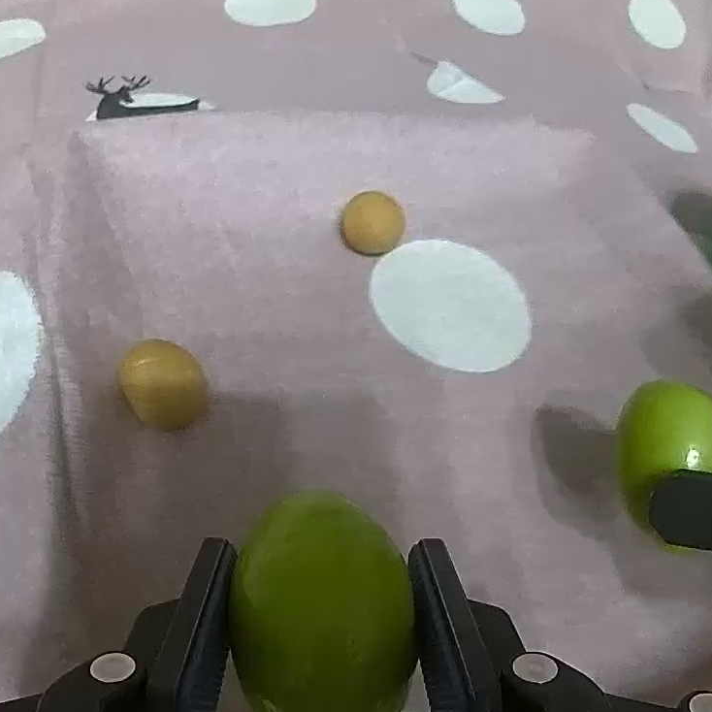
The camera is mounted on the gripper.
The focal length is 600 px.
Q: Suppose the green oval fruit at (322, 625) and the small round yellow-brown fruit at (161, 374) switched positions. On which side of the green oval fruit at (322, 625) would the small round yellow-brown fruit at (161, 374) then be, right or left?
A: Right
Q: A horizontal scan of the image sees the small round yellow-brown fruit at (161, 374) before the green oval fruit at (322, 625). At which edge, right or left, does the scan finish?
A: Right
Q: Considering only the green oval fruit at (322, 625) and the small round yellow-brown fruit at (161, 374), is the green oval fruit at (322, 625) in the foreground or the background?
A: The foreground
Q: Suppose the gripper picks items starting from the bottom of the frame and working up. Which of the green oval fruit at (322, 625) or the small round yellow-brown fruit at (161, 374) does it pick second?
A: The small round yellow-brown fruit
